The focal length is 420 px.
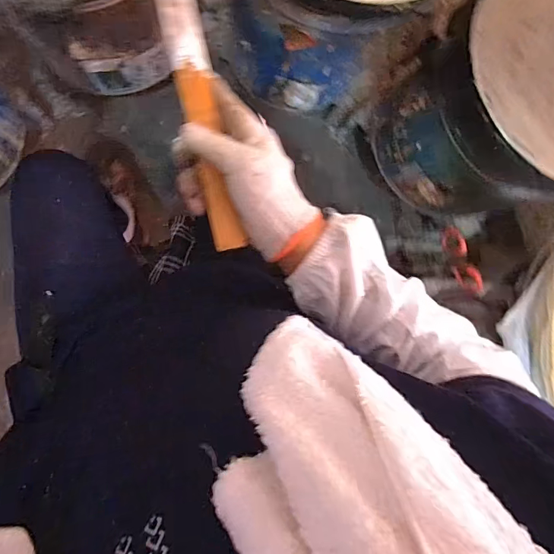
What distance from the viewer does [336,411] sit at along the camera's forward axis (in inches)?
8.89

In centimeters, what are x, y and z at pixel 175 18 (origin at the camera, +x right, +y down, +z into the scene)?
(-9.6, -24.5, 35.3)

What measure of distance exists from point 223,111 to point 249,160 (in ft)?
0.201

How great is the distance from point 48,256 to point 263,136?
16.08 inches

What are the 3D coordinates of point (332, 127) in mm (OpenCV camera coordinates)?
(159, -464, 1234)

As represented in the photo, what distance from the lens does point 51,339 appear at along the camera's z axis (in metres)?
0.494

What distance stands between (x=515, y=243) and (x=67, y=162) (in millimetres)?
1167

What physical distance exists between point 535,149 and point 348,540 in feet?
2.100

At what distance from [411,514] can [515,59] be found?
2.186ft

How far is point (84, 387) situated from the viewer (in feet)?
1.470

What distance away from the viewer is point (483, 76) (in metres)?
0.611

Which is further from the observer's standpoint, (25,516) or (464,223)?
(464,223)

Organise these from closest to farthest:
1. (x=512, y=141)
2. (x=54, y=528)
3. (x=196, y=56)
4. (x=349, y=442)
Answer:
(x=349, y=442), (x=196, y=56), (x=54, y=528), (x=512, y=141)

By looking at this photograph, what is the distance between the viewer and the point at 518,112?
0.624 m

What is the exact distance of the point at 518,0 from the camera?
610mm

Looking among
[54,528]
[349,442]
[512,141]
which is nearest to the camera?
[349,442]

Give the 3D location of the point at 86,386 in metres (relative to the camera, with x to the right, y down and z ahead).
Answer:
(-0.202, 0.106, 0.450)

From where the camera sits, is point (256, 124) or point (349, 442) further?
point (256, 124)

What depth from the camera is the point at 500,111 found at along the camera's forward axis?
622mm

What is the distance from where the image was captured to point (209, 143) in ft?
1.147

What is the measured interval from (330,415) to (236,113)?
26.2 centimetres

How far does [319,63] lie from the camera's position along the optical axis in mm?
771

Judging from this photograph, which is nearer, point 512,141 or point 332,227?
point 332,227
